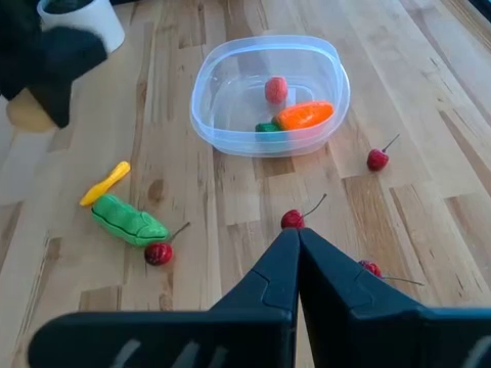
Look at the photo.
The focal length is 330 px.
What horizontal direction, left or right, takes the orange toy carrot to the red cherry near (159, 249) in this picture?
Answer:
left
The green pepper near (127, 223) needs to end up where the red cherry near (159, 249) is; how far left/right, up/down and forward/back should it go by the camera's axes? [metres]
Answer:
right by 0.031, down by 0.025 and back by 0.002
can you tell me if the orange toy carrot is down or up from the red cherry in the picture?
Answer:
up
